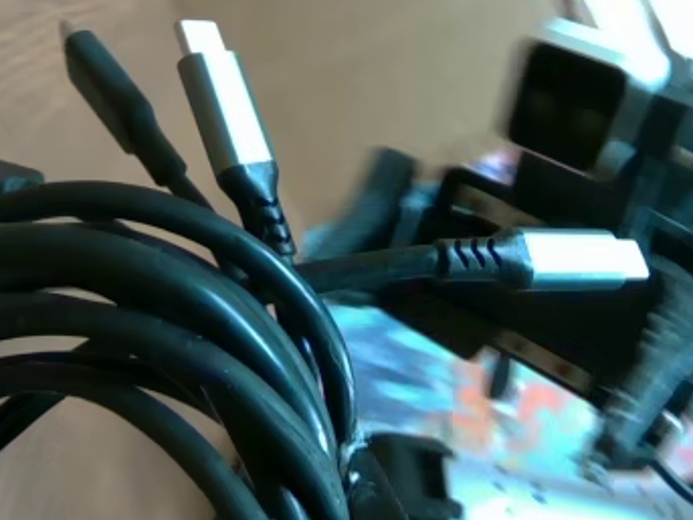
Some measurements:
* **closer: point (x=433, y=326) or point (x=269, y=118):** Point (x=433, y=326)
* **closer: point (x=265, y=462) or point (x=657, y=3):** Point (x=265, y=462)
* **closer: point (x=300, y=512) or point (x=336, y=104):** Point (x=300, y=512)
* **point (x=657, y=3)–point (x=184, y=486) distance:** 0.774 meters
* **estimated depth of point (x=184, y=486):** 0.479 meters
